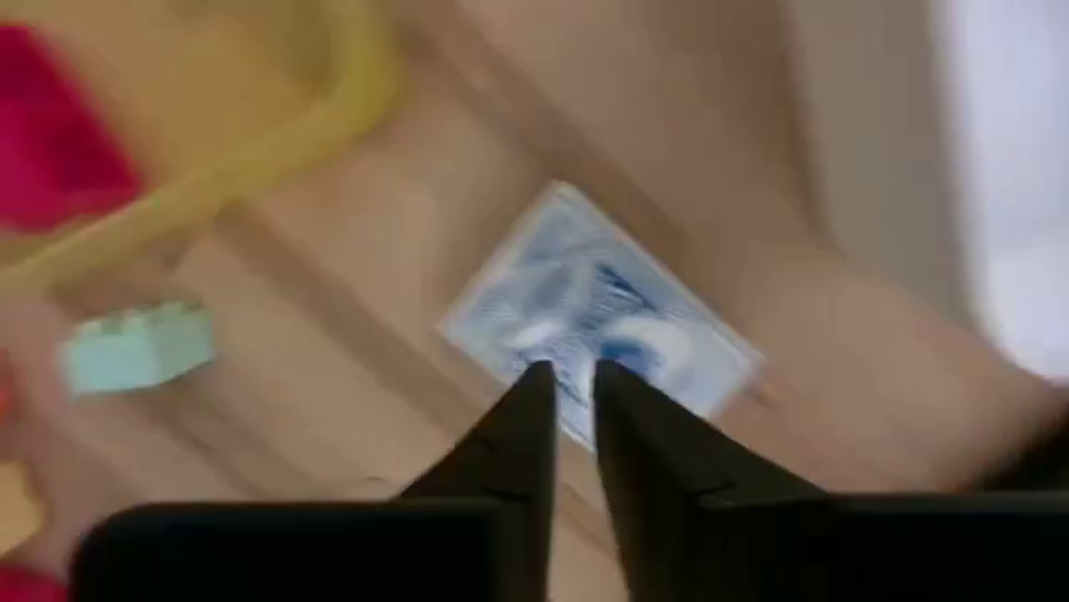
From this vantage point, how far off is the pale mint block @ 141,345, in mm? 192 mm
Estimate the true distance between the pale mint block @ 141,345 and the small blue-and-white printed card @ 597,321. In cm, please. 16.4 cm
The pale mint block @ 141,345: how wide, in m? 0.028 m
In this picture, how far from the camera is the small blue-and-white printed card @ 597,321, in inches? 8.1 in
